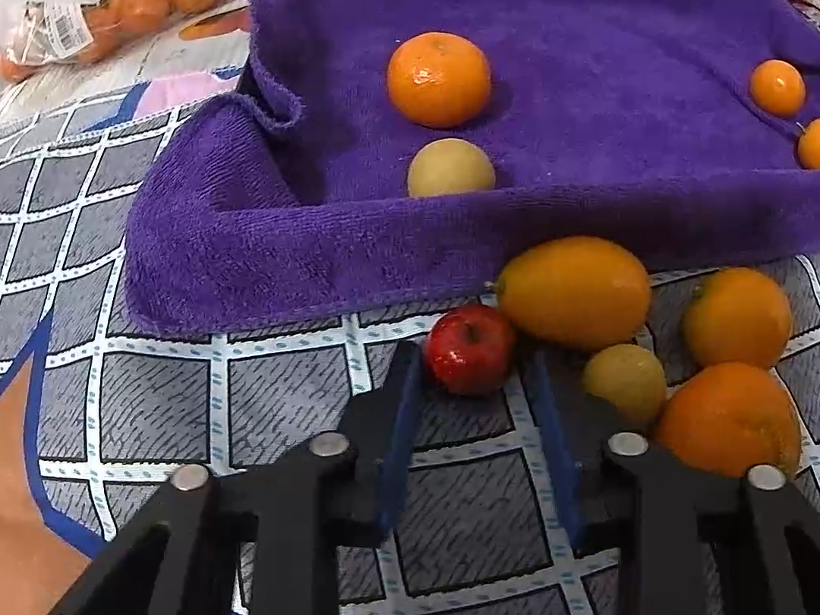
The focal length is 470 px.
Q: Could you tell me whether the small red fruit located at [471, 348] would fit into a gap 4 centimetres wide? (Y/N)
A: Y
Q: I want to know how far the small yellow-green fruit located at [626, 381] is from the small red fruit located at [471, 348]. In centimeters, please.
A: It's about 4 centimetres.
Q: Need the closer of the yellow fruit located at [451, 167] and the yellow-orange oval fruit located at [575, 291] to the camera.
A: The yellow-orange oval fruit is closer.
